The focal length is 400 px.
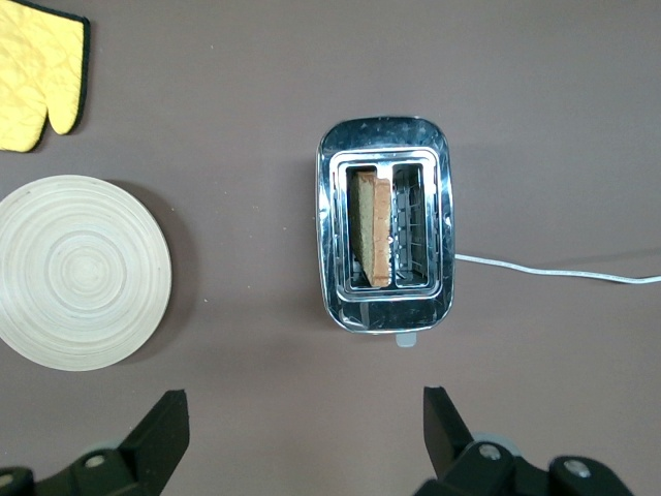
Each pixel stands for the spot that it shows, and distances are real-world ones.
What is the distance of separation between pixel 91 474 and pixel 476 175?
0.62 metres

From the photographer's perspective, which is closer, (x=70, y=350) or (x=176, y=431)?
(x=176, y=431)

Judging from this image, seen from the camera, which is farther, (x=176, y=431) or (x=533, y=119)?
(x=533, y=119)

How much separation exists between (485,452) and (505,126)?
614 mm

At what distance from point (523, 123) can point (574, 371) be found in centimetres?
40.4

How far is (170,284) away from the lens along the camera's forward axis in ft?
2.02

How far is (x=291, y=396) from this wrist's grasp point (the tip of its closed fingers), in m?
0.52

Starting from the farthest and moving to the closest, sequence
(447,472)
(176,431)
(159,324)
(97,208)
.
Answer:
1. (159,324)
2. (97,208)
3. (176,431)
4. (447,472)

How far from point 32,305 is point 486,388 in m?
0.74

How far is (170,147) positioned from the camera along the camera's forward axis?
635 millimetres

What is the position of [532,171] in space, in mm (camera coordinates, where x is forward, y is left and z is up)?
(621, -312, 123)

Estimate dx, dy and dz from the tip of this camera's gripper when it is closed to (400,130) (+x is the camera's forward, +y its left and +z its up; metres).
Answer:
(0.280, -0.086, 0.192)

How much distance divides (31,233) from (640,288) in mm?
965

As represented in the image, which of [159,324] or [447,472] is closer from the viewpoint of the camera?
[447,472]

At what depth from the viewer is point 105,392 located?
664 millimetres

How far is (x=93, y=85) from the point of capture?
63.1 centimetres

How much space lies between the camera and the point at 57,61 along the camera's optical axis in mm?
614

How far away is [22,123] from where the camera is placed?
61.8 centimetres

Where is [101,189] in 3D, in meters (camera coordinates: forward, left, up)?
(0.607, 0.354, 0.092)

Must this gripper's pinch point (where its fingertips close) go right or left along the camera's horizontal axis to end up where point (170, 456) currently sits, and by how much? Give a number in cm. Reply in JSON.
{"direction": "left", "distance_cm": 4.4}

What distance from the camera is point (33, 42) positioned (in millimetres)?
612

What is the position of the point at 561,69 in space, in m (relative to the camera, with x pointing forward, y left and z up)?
(0.612, -0.353, 0.278)

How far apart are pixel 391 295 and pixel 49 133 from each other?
0.60 m

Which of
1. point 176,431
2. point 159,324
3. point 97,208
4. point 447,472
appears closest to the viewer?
point 447,472

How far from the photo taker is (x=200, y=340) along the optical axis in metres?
0.65

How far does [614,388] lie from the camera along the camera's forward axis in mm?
638

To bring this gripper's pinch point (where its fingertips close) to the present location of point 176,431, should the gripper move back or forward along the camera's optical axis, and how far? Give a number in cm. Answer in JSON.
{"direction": "back", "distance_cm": 2.5}
